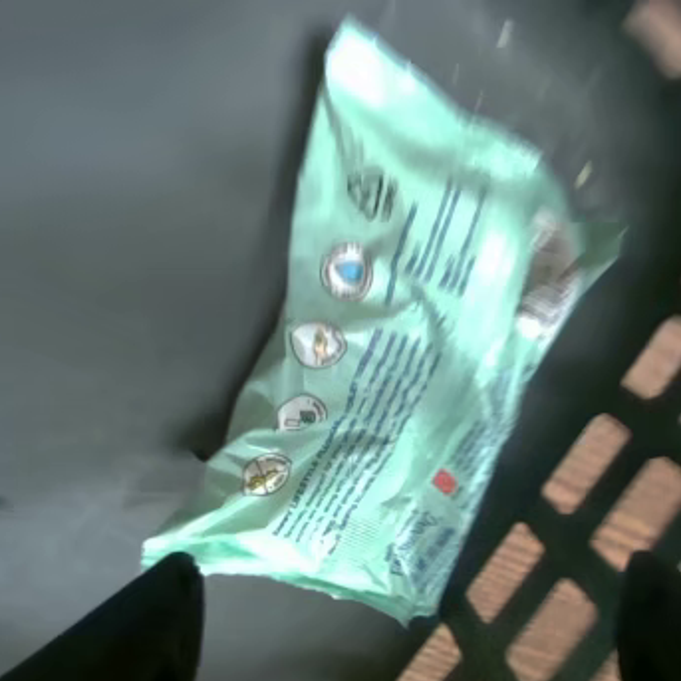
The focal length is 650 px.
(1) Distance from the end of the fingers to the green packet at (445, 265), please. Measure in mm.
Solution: around 71 millimetres
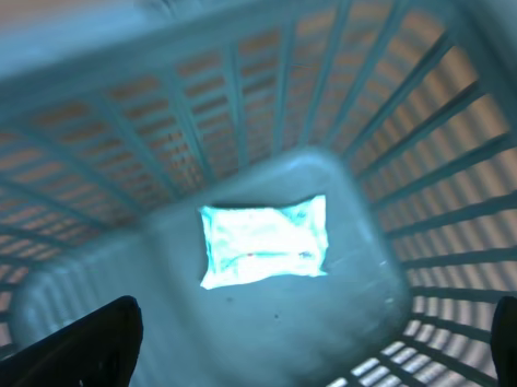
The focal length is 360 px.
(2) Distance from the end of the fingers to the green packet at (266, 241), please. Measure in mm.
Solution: around 266 millimetres
